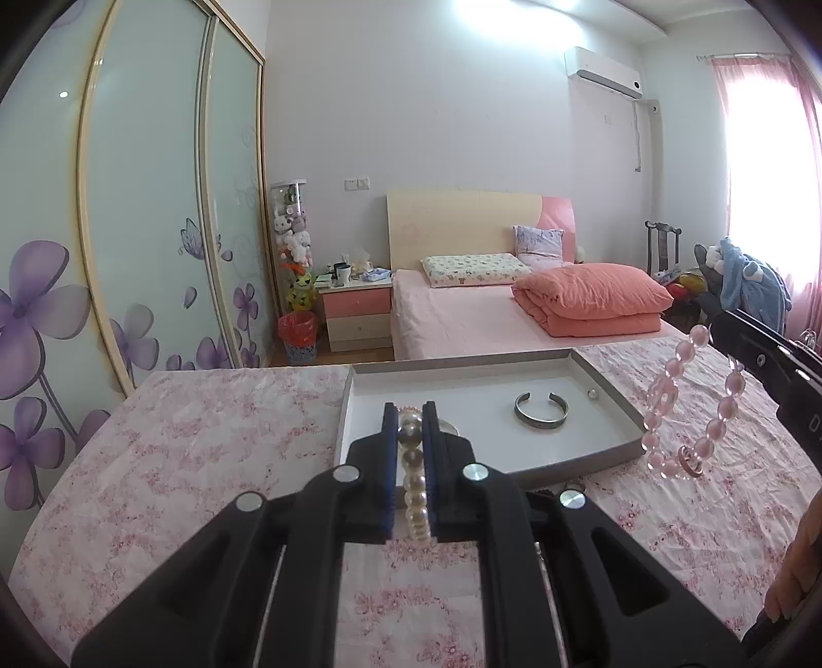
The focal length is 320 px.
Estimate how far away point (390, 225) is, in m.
2.114
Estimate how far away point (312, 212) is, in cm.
208.2
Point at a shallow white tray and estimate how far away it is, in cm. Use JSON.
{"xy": [475, 393], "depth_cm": 40.0}
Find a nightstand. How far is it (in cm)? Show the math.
Position in the image: (358, 309)
Edges: (354, 280), (360, 349)
Size in the image = √((360 - 354)² + (349 - 280)²) = 69 px
Physical size ≈ 47.2 cm
Depth = focal length · physical size / size in the image = 320 · 47.2 / 69 = 218.9 cm
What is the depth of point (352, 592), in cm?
17.0
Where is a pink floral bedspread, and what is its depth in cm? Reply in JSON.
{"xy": [195, 439], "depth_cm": 31.4}
